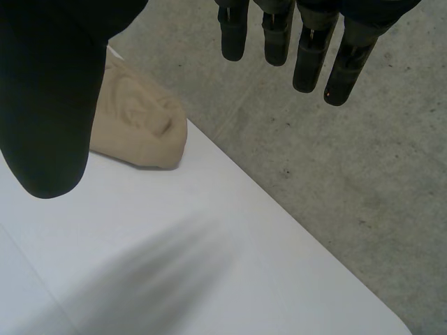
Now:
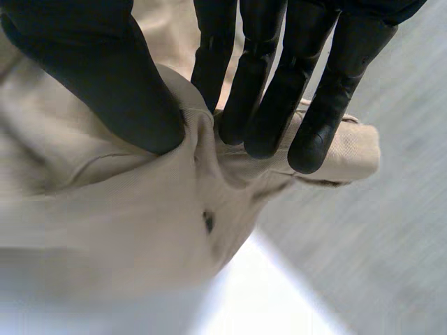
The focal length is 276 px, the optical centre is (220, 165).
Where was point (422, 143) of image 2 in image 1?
[391, 58]
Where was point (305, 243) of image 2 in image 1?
[284, 166]
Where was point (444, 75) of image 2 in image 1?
out of view
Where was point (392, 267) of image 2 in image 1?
[361, 179]
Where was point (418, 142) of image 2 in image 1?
[387, 57]
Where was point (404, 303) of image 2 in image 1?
[371, 208]
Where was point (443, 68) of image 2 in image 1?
out of view
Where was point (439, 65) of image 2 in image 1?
out of view
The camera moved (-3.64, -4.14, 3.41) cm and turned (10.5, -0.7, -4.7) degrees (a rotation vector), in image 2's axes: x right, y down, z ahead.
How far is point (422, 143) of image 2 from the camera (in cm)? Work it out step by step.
Match in image 1: (391, 58)
Lens distortion: small
Without the rotation = (391, 58) rotated by (-10.5, 0.7, 4.7) degrees = (393, 126)
Disparity in x = 393 − 422 = -29 px
Pixels from centre = 393 − 220 = 173 px
Depth = (focal length × move right − pixels from centre × move ahead) ÷ disparity = (276 × (-3.64) − 173 × 3.41) ÷ (-29) = (-1004.64 − 589.93) ÷ (-29) = -1594.57 ÷ (-29) = 55.0 cm
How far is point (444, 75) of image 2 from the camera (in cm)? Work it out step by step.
Match in image 1: out of view, so can't triangulate
Depth by eye ≈ 53.7 cm
